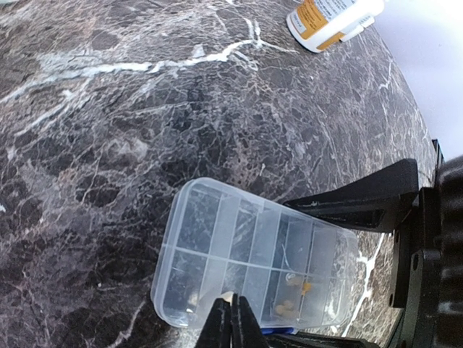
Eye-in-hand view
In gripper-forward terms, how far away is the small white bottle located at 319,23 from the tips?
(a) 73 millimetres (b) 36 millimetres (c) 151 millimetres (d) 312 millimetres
(c) 151 millimetres
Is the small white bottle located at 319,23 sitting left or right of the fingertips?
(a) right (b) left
(a) right
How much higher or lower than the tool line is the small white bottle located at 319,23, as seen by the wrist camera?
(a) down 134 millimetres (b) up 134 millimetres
(b) up 134 millimetres
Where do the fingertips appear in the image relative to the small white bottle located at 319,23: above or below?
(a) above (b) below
(b) below
